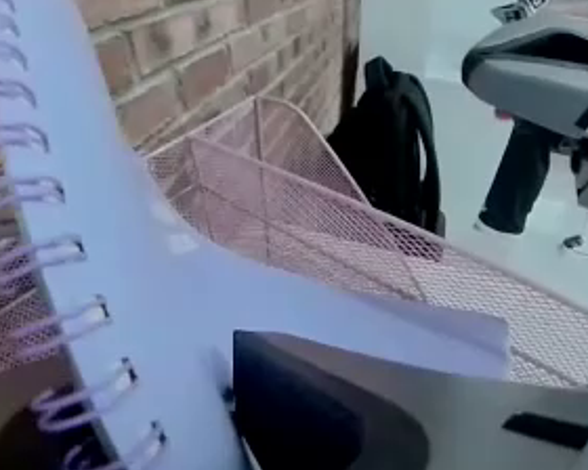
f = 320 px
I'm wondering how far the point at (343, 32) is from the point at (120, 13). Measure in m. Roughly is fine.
Roughly 1.08 m in a straight line.
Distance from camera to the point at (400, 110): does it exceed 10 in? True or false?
True
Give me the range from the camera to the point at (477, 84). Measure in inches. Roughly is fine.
It's roughly 7 in from the lens.
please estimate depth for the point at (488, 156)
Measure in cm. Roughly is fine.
I'd estimate 119 cm.
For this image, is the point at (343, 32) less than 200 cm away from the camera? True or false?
True
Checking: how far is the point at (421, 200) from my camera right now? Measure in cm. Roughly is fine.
It's roughly 68 cm from the lens.
